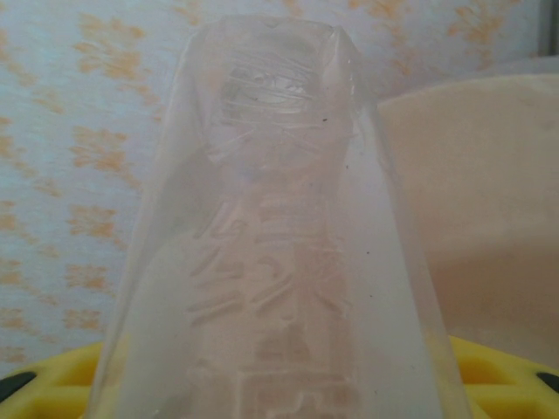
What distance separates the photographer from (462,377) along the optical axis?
0.063m

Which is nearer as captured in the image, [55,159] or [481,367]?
[481,367]

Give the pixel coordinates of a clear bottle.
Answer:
[272, 218]

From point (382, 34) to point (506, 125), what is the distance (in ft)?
0.430

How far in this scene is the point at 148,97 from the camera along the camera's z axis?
0.971ft

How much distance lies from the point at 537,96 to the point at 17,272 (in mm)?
527

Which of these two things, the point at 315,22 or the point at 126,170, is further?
the point at 126,170

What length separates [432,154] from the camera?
0.852 feet

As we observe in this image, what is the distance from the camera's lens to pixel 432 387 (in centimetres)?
6.1

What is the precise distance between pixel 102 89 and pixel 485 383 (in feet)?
1.056

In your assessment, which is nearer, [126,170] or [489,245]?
[489,245]

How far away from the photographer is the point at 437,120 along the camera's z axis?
239mm

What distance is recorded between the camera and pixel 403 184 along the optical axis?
0.282 meters

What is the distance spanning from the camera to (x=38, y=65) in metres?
0.268

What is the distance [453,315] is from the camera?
1.234ft

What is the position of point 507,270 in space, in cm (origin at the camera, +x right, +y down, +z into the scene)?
(20.2, 5.7, 30.5)

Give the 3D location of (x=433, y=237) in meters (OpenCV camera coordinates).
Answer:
(0.140, 0.029, 0.316)

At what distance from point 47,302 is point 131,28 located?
37.1 cm
